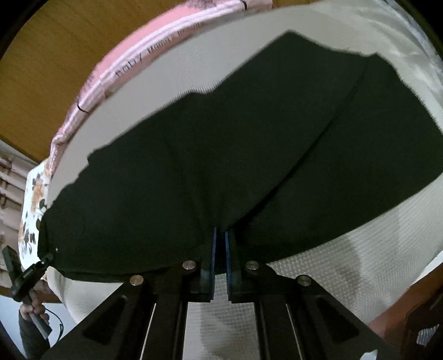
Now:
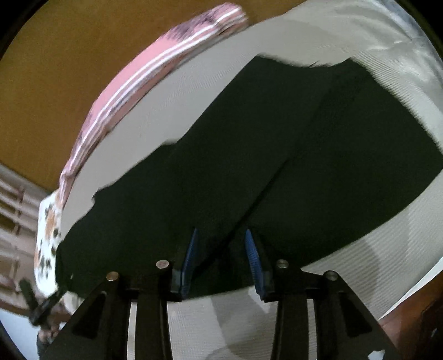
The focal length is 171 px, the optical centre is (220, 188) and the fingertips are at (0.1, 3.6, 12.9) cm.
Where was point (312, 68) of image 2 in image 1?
[341, 53]
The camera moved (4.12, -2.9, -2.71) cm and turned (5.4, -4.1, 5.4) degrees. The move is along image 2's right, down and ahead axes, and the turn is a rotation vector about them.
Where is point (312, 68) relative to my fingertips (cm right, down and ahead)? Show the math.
In image 1: (341, 53)
Lens distortion: too large to triangulate
Depth ≈ 16.6 cm
Right of the camera ≈ 12.6 cm
Down from the camera ≈ -16.4 cm
From the fingertips = (right, down, depth) - fingertips = (12.6, -16.4, 16.6) - (0.1, 3.6, 12.9) = (12.5, -20.0, 3.7) cm
Between the fingers? no
